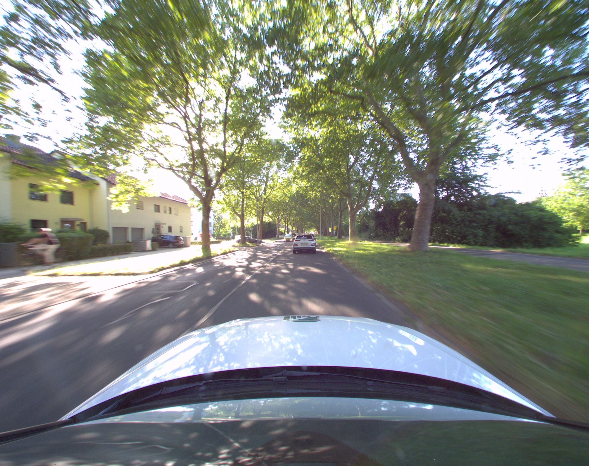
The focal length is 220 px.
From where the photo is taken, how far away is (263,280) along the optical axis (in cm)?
711

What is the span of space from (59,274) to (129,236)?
61.4ft

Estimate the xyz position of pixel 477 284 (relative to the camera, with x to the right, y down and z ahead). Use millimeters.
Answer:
(4115, 1183, 5060)

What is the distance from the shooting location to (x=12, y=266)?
37.6ft

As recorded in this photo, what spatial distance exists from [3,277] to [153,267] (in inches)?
199

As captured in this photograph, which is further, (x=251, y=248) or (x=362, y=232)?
(x=362, y=232)

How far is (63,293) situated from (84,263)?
8931 millimetres

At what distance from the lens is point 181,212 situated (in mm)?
35890

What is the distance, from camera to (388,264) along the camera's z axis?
8.73 m

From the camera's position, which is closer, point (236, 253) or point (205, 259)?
point (205, 259)

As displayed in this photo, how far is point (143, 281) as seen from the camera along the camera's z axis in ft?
23.9

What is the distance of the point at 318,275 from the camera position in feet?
26.3

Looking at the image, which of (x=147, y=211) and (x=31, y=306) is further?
(x=147, y=211)

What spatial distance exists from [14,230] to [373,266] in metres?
20.1

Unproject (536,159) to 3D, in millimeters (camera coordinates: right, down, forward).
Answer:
(14234, -4278, 13172)

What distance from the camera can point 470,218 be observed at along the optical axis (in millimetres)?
19571

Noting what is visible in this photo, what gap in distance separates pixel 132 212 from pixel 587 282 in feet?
107

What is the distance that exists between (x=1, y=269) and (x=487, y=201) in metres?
33.2

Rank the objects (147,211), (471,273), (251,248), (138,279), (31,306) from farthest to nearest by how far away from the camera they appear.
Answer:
(147,211) → (251,248) → (138,279) → (471,273) → (31,306)

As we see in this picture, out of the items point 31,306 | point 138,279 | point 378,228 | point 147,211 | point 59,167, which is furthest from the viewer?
point 378,228

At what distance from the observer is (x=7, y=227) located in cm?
1275

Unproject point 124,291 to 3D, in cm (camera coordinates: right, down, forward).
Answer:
(-479, 162, 606)

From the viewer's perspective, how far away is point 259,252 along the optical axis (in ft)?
60.2
